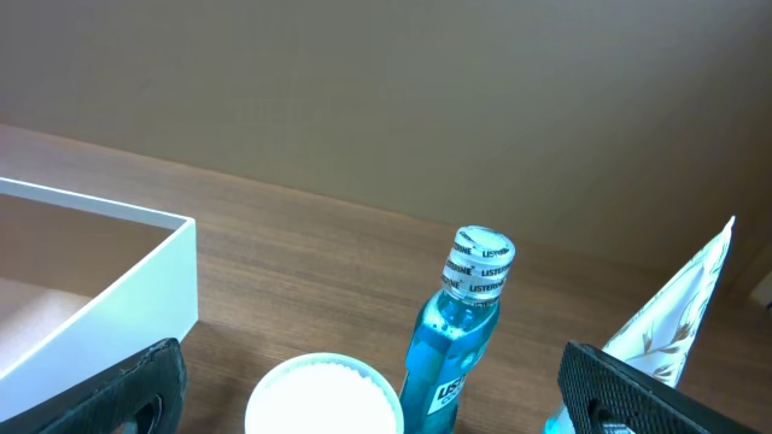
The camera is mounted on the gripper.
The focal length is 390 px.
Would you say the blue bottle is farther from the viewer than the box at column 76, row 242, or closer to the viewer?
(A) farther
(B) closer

(B) closer

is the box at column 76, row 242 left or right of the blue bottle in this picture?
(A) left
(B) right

(A) left

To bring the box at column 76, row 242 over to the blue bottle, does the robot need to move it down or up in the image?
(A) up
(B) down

(B) down

